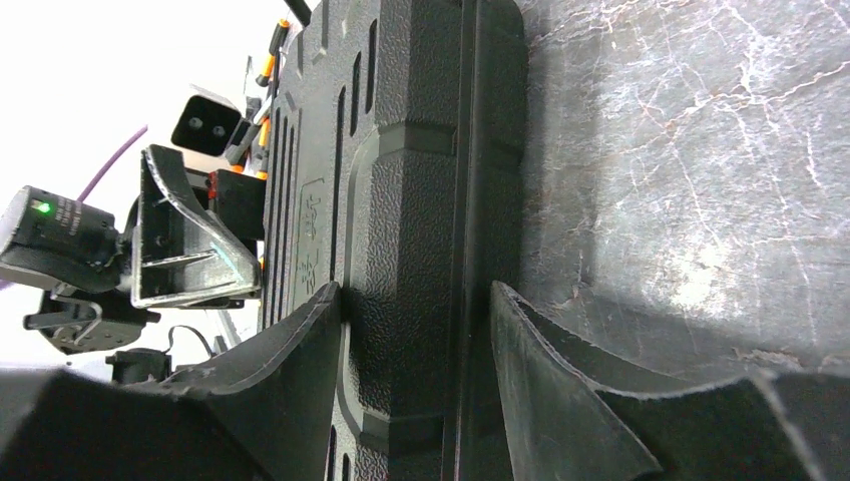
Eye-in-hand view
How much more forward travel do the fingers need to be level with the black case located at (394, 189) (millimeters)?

Still 18 millimeters.

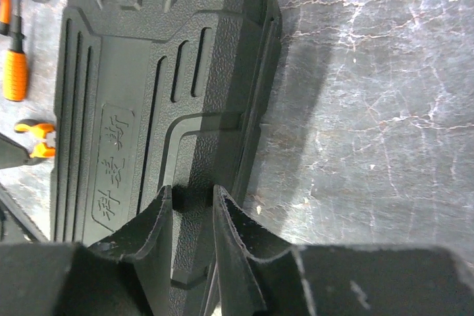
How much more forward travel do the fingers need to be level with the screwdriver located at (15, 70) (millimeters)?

Still 231 millimeters.

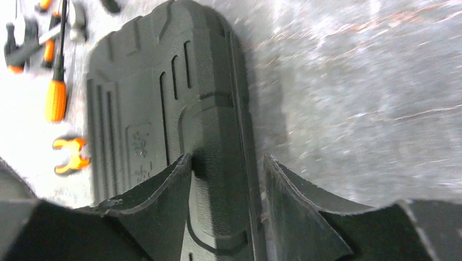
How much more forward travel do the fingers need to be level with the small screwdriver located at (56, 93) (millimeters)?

Still 187 millimeters.

